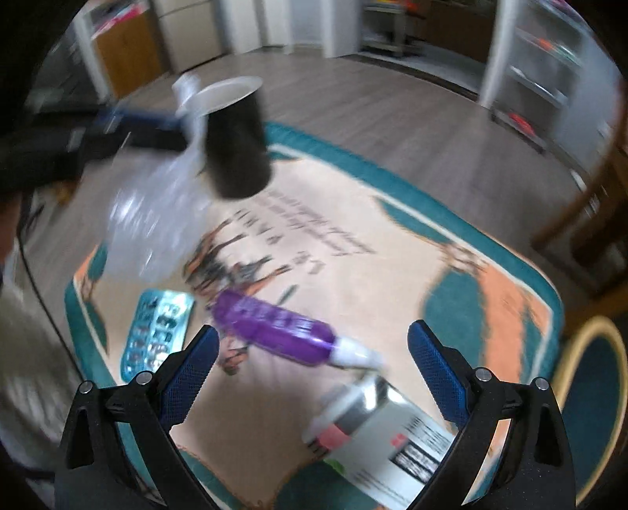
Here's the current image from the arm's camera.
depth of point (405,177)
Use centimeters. Roughly 59.2 centimeters.
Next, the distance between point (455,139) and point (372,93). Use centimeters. Roughly 44.9 centimeters.
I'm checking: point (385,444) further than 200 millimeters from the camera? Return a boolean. False
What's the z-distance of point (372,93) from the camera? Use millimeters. Roughly 895 millimeters.
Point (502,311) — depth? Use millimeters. Roughly 171 millimeters.
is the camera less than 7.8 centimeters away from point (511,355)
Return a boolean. False
